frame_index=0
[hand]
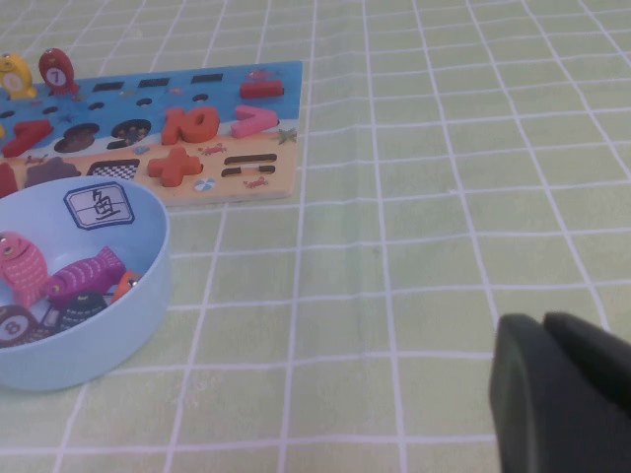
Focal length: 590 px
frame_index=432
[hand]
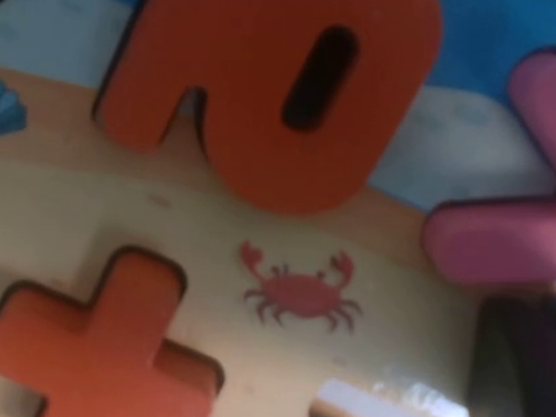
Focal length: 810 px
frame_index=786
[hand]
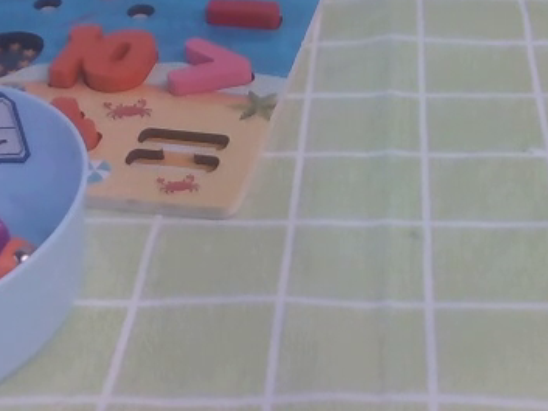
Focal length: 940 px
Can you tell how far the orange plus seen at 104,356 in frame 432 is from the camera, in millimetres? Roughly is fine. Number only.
125
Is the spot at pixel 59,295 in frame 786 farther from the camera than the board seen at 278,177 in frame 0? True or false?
False
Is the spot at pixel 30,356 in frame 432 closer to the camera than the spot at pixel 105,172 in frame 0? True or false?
True
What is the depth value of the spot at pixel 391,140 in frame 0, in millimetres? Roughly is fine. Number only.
406
